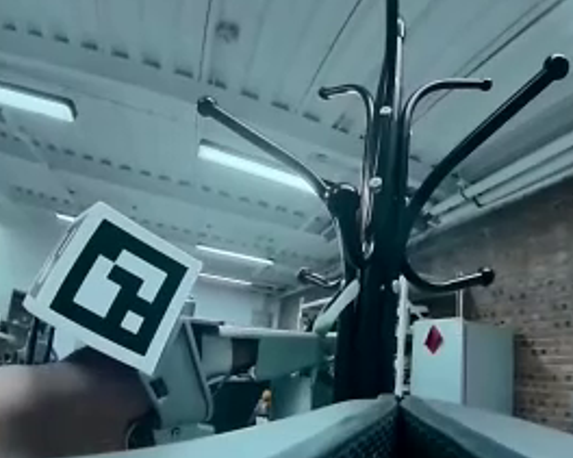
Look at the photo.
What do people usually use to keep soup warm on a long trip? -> A vacuum flask
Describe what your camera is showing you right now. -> A black stand with curved, ball-tipped arms rises in front of me, with a white cube bearing a black and white square marker to the left and a brick wall to the right.
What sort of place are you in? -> I'm indoors, in what looks like a workshop or lab with a corrugated ceiling and strip lights.
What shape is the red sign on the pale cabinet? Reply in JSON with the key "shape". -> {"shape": "diamond"}
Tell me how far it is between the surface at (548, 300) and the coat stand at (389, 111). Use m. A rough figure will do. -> 2.2 m
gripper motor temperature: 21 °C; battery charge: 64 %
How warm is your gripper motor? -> My gripper motor is at 21 °C.
